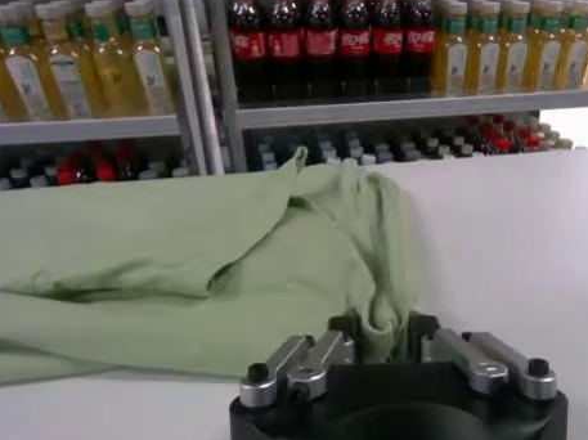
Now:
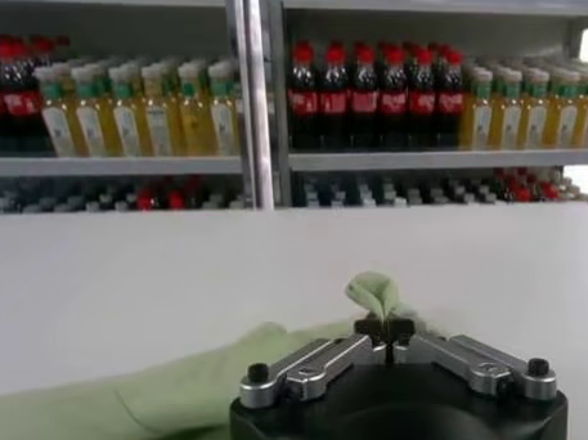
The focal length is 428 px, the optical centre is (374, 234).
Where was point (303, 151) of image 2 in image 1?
[252, 105]
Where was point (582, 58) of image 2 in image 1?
out of view
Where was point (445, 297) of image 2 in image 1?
[461, 296]
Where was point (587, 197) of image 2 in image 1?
[568, 144]
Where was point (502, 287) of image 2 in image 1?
[534, 274]
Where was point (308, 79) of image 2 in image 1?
[251, 16]
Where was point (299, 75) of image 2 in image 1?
[240, 11]
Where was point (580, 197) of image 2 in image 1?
[561, 144]
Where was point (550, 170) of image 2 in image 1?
[525, 116]
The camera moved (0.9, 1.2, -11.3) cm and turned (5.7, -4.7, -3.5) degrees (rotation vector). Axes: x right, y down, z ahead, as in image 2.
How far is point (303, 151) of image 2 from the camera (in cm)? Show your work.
Same point in image 1: (252, 105)
Lens distortion: small
With the camera's turn undone = (252, 105) rotated by (-5.7, 4.7, 3.5) degrees = (298, 146)
Shift in x = 298 - 303 = -5 px, too small to triangulate
Depth by eye: about 103.0 cm
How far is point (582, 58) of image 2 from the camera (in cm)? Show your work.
Same point in image 1: out of view, so can't triangulate
Depth by eye: about 135.5 cm
